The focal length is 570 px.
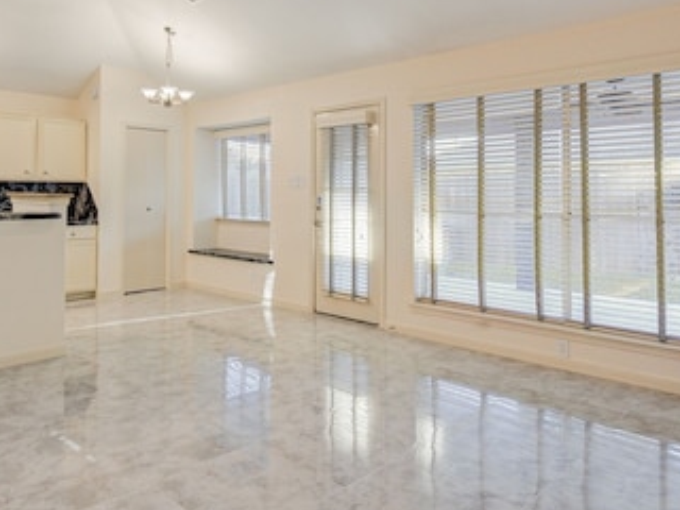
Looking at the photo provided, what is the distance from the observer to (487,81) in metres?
4.69

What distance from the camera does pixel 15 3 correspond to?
5.06m

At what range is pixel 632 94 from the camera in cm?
408

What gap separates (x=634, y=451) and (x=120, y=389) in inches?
117

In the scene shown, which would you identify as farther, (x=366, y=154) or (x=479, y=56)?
(x=366, y=154)

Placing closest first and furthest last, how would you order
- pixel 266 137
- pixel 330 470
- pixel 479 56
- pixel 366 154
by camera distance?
pixel 330 470
pixel 479 56
pixel 366 154
pixel 266 137

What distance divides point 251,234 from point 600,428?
16.4 ft

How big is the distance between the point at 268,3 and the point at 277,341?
118 inches

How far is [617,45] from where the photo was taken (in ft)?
13.4

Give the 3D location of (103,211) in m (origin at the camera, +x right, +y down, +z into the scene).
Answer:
(-2.92, -0.55, 6.78)

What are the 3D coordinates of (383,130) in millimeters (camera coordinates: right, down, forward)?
(399, -1211, 5454)

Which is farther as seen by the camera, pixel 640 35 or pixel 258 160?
pixel 258 160

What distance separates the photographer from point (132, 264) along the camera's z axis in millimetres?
7166

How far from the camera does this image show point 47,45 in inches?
232

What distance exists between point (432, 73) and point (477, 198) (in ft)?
3.86

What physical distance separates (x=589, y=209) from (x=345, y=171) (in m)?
2.37

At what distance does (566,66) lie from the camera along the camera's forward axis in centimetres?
430

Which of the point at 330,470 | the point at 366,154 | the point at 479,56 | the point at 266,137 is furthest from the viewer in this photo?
the point at 266,137

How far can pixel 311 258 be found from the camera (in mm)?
6270

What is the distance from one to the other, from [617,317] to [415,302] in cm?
165

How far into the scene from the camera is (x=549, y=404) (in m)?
3.85

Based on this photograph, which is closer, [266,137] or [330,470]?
[330,470]

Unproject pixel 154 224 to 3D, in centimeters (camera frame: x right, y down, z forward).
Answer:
(-248, -43, 739)
